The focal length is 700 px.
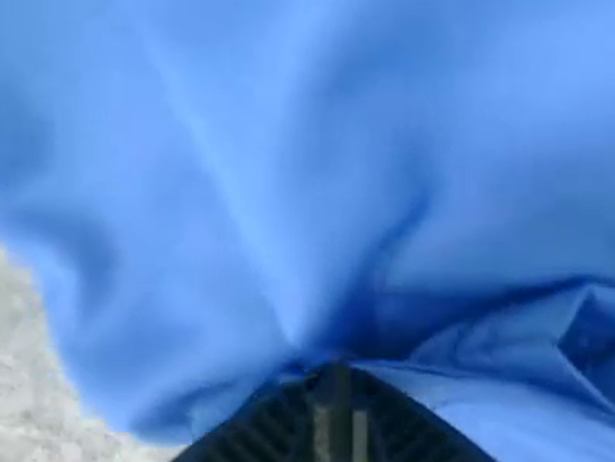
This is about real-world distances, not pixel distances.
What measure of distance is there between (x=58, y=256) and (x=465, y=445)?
2.78 inches

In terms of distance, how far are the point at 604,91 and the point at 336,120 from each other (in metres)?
0.038

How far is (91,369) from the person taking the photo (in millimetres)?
122

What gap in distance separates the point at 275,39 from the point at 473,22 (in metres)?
0.027

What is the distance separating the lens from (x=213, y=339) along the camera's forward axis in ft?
0.393

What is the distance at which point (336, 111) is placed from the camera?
10.1 centimetres

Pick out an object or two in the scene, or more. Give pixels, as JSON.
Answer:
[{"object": "blue shirt", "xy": [504, 130]}]

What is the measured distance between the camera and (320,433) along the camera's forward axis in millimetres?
116

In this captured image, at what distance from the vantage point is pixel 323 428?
0.116m

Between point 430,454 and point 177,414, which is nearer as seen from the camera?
point 430,454

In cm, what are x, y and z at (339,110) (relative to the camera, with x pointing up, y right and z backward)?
(1.7, 0.5, -10.1)

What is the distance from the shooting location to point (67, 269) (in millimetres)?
119

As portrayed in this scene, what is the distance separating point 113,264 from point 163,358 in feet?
0.057

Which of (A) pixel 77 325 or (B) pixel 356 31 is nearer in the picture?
(B) pixel 356 31

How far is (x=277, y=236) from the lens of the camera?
0.111 m

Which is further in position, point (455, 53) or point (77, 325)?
point (77, 325)

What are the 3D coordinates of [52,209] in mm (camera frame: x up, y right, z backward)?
(3, -39, -116)

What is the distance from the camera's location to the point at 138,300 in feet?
0.392
